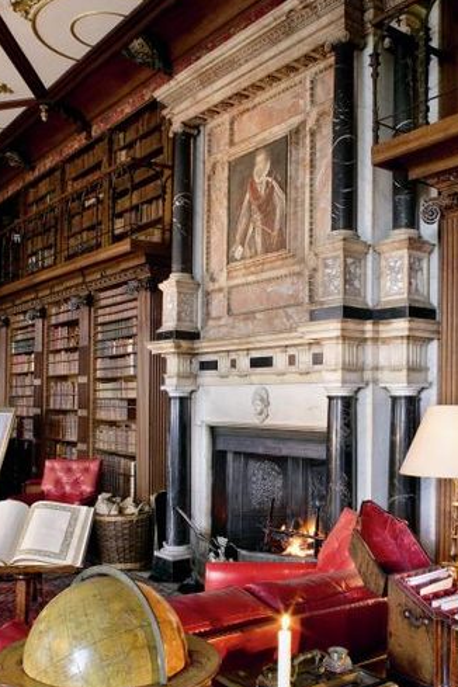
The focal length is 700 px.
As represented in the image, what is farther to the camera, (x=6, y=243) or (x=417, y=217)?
(x=6, y=243)

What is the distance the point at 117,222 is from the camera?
817 cm

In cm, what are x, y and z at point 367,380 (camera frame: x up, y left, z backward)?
(-25, -94, -472)

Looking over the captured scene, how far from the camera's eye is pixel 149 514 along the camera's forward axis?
22.1 feet

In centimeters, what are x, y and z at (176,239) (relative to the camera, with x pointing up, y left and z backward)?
(95, 48, -651)

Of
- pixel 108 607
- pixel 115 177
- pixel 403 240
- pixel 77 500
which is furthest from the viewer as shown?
pixel 115 177

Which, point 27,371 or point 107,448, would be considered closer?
point 107,448

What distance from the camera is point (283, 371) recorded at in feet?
17.6

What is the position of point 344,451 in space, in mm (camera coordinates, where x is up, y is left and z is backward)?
(-730, -781, -4634)

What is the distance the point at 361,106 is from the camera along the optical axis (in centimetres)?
501

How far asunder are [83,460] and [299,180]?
388 centimetres

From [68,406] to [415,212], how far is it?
5.47 metres

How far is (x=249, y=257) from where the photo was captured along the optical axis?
5.85m

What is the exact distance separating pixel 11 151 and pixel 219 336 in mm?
5832

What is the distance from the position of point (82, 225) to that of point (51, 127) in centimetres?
153

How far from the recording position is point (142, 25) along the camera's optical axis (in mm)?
6903

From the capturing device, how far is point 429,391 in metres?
4.65

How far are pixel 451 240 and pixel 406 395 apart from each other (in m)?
1.04

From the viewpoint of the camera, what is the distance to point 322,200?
203 inches

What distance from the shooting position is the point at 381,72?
4916 mm

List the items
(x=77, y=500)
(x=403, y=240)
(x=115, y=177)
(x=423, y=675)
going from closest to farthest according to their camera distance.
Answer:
1. (x=423, y=675)
2. (x=403, y=240)
3. (x=77, y=500)
4. (x=115, y=177)

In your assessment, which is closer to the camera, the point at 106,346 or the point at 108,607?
the point at 108,607

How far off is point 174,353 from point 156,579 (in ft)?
6.80
